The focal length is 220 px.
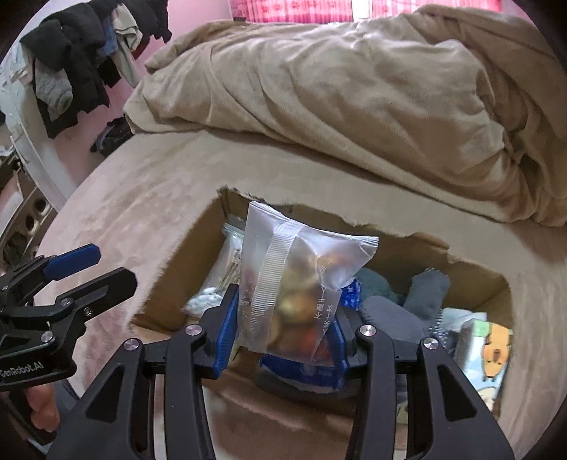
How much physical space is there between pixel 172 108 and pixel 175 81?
6.0 cm

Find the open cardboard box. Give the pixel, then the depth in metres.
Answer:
[184,255], 0.144 metres

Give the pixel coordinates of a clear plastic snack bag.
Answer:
(298, 287)

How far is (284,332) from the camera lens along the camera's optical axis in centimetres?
8.9

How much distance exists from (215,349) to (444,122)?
11.31 inches

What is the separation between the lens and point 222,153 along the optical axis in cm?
33.2

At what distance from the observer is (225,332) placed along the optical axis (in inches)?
3.19

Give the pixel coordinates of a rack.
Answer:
(26, 141)

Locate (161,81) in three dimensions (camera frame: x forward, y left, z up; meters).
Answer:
(0.364, 0.278, 0.355)

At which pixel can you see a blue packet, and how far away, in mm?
[305, 372], 102 mm

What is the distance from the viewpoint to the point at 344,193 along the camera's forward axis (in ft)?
0.835

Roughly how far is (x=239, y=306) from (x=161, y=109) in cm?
50.9

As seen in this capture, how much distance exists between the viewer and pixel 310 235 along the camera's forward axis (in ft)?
0.329

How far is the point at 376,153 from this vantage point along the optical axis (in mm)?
248

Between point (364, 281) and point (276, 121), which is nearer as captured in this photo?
point (364, 281)

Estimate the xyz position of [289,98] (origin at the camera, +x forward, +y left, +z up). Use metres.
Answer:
(0.262, -0.013, 0.187)

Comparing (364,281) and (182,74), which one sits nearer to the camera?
(364,281)

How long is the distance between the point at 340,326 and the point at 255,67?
1.161 feet

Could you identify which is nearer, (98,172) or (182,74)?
(182,74)

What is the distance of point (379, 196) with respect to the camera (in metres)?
0.246

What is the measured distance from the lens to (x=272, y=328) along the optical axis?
0.293 feet
